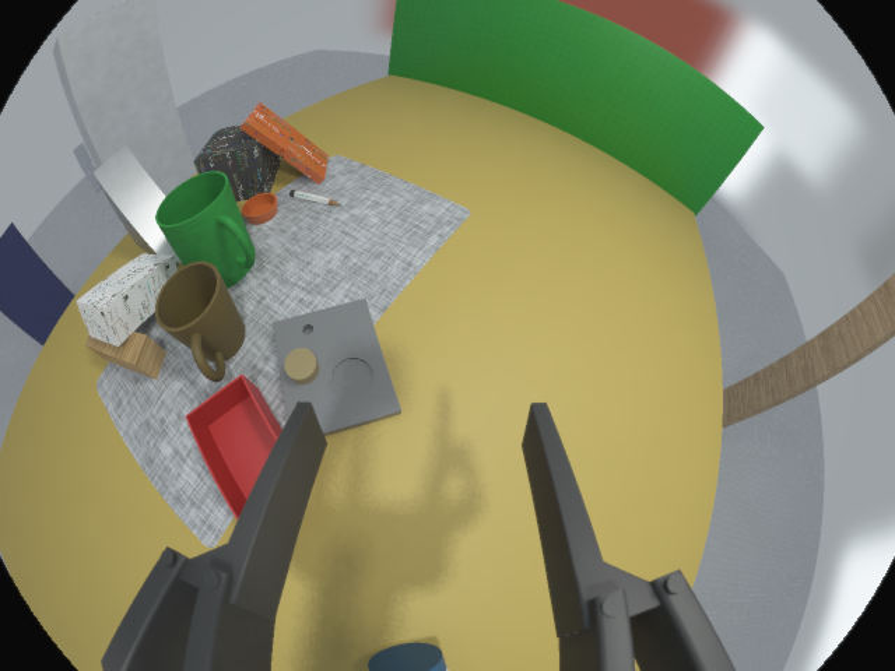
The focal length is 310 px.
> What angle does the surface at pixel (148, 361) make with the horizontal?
90°
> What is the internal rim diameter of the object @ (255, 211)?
2 inches
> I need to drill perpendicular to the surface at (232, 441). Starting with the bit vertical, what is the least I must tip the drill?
0°
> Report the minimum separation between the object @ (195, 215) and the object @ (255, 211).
1 inch
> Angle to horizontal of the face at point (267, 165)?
89°
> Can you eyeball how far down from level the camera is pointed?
60°
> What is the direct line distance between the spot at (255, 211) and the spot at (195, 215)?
7 inches
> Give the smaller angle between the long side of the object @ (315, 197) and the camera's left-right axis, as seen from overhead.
18°
